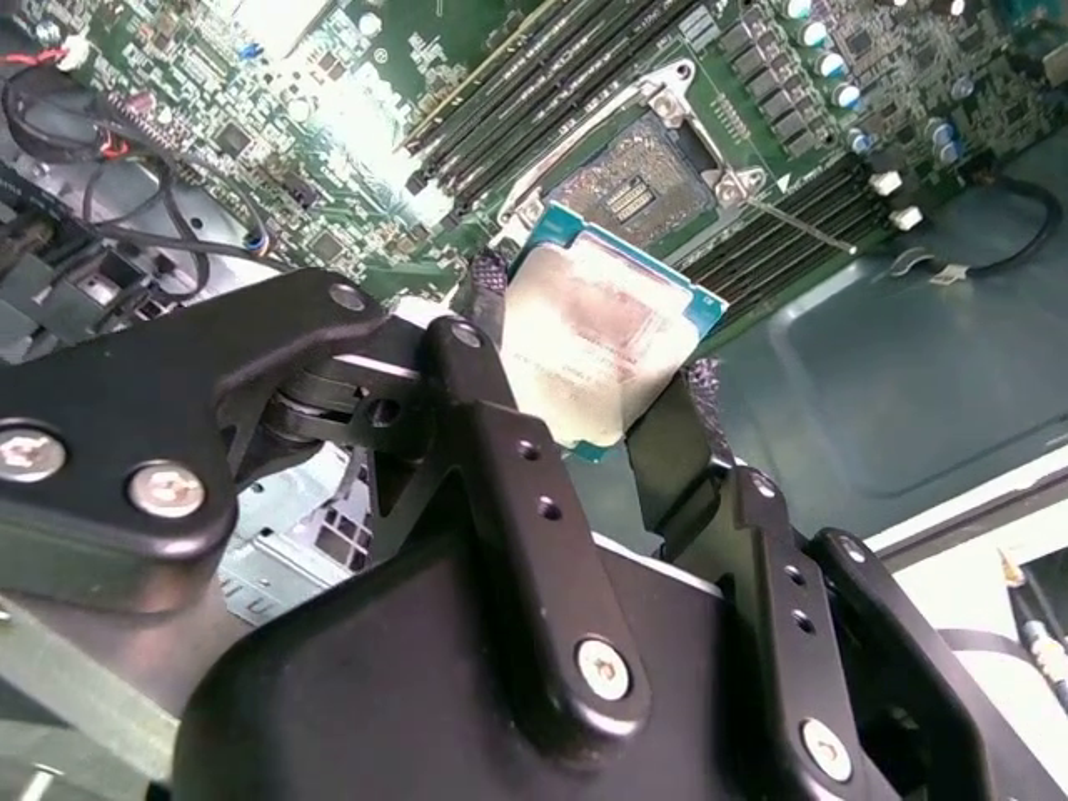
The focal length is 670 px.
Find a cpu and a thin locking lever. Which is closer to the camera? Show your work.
Cpu: at (609, 332), depth ≈ 14.2 cm
Thin locking lever: at (808, 229), depth ≈ 29.6 cm
Comparison: 14.2 < 29.6
Closer to the camera: cpu
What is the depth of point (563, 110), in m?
0.269
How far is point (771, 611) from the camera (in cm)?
8.4
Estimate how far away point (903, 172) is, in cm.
27.6
